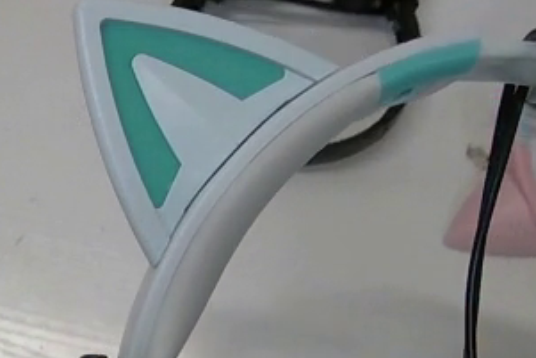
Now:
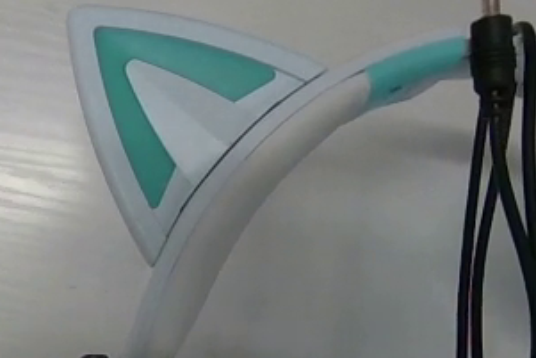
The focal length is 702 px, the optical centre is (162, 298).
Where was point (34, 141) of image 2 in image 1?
hidden
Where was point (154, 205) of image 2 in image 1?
moved
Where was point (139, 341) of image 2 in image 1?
moved
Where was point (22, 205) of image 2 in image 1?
out of view
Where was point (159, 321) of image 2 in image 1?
moved
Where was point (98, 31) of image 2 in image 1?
moved
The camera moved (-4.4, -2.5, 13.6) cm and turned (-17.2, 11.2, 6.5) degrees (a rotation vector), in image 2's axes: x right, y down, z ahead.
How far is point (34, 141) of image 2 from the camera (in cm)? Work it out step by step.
Same point in image 1: hidden, so can't triangulate
Estimated depth ≈ 24.3 cm
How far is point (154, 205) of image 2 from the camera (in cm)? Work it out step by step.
Same point in image 1: it moved, so can't triangulate
Estimated depth ≈ 13.2 cm
